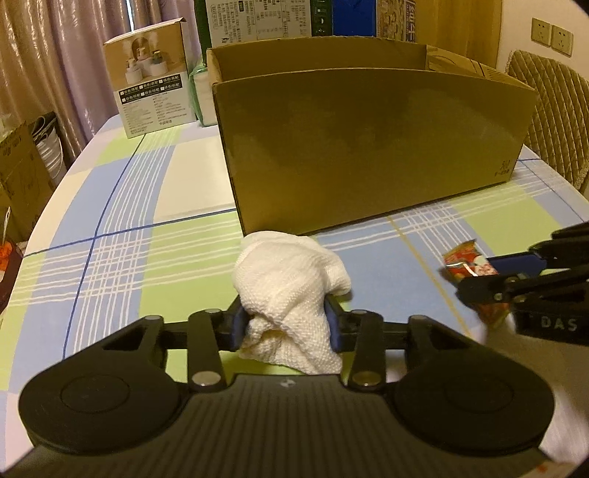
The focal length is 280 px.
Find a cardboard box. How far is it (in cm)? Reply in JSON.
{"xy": [150, 62], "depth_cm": 32.4}
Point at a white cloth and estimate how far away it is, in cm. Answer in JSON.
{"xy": [283, 274], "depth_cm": 12.8}
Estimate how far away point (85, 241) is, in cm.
23.1
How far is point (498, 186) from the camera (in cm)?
26.4
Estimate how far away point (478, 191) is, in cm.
25.7
